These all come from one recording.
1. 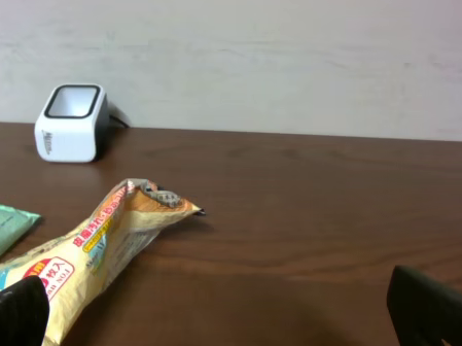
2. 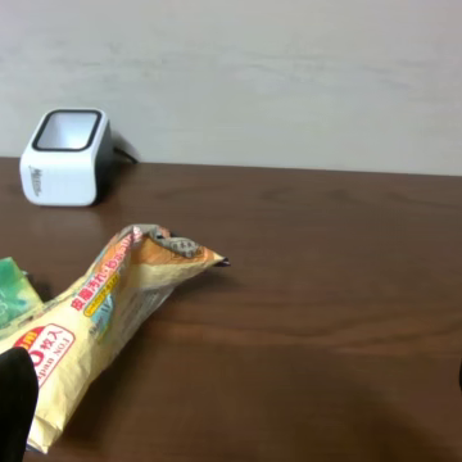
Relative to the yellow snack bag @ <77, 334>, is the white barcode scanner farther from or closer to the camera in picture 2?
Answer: Farther.
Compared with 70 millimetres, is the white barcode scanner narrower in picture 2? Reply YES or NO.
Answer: NO.
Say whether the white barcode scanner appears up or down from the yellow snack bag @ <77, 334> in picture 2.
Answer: Up.
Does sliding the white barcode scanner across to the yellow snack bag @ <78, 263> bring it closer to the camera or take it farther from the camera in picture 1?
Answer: Closer.
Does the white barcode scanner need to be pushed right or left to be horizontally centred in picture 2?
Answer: Right.
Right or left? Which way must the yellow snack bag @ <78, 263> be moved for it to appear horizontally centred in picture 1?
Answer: Right.
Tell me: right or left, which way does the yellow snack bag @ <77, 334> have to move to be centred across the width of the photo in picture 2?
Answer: Right.
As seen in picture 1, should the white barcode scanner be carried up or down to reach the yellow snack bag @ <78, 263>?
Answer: Down.
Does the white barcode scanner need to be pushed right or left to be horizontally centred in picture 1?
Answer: Right.
